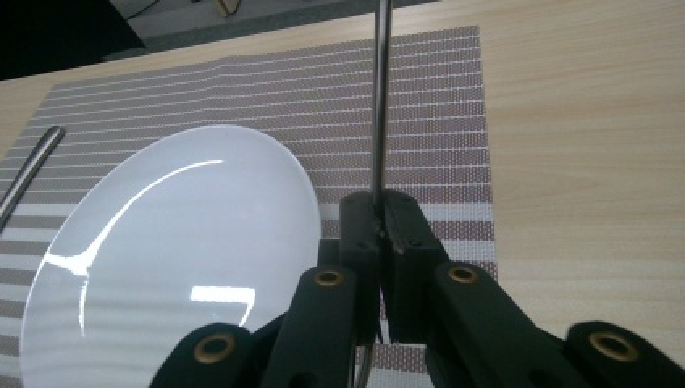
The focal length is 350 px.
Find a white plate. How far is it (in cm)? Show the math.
Location: (181, 253)
Edge pixels: (23, 329), (309, 182)
Span in pixels = √((309 - 23)² + (329 - 182)²) = 322 px
Actual span ≈ 19.9 cm
Depth = focal length × actual span / span in pixels = 350 × 19.9 / 322 = 21.6 cm
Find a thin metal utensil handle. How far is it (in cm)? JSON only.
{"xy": [54, 134], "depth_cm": 33.4}
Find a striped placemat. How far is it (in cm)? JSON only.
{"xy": [293, 94], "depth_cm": 28.1}
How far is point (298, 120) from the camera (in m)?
0.265
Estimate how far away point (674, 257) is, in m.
0.162
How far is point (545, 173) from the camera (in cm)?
19.6
